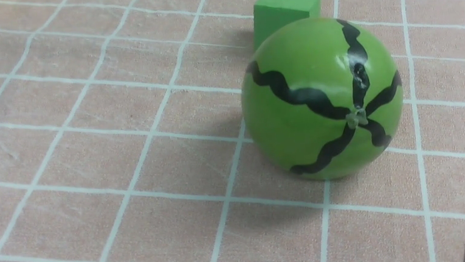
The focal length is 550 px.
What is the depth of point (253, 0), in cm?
35.7
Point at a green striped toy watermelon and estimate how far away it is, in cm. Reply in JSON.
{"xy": [321, 85], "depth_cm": 20.1}
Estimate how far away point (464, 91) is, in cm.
28.9
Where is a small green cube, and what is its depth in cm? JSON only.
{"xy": [286, 5], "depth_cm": 27.6}
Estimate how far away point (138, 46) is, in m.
0.322
